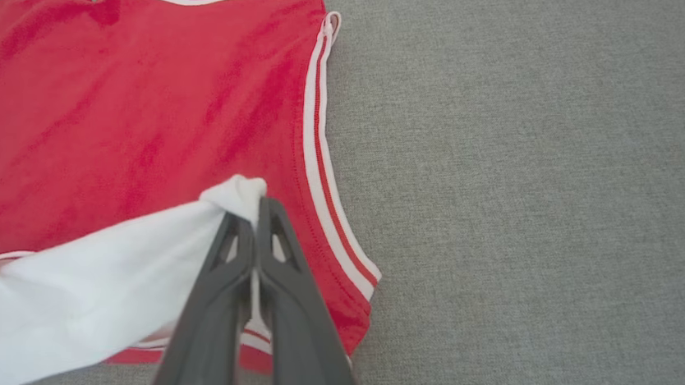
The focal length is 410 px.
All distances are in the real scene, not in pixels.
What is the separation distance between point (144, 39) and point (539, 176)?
25.8 centimetres

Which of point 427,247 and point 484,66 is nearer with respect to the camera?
point 427,247

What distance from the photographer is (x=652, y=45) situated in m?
0.280

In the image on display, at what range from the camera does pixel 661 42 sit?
0.925 ft

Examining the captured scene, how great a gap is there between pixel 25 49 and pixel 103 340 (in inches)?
9.87

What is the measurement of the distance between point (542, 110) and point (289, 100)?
0.145 meters

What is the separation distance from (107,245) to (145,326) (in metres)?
0.027

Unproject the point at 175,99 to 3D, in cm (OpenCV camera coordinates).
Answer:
(-10.2, -5.7, 23.2)

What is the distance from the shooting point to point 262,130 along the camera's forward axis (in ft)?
0.749

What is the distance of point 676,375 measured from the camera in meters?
0.203

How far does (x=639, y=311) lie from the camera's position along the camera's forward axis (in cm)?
21.1

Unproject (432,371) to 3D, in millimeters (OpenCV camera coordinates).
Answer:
(39, 80, 194)

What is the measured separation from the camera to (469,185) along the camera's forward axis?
227 millimetres

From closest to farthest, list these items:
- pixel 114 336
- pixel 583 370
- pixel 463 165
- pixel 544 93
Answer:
pixel 114 336 < pixel 583 370 < pixel 463 165 < pixel 544 93

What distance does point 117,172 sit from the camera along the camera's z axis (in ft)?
0.690

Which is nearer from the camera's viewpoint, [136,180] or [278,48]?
[136,180]

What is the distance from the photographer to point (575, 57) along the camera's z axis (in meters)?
0.270

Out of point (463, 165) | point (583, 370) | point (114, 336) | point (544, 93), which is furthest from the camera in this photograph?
point (544, 93)

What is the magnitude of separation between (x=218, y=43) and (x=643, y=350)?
278mm

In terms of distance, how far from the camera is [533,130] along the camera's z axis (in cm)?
24.4

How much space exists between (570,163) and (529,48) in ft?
0.273

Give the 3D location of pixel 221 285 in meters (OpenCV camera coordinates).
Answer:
(-0.022, 0.017, 0.072)
